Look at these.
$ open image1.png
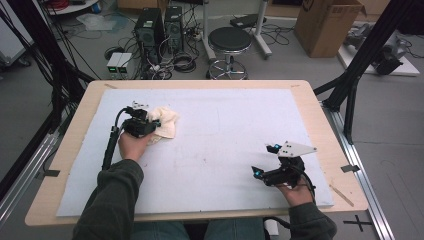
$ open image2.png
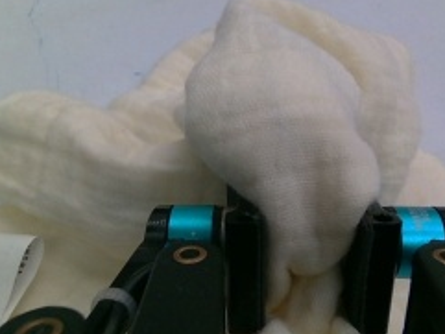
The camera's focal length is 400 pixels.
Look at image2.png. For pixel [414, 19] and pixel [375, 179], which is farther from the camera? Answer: Pixel [414, 19].
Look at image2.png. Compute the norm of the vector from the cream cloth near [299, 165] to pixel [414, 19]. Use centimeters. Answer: 16.3 centimeters.
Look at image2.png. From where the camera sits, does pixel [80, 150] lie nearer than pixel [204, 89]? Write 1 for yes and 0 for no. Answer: 0
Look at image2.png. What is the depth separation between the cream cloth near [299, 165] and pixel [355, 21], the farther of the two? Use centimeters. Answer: 11.5 centimeters.
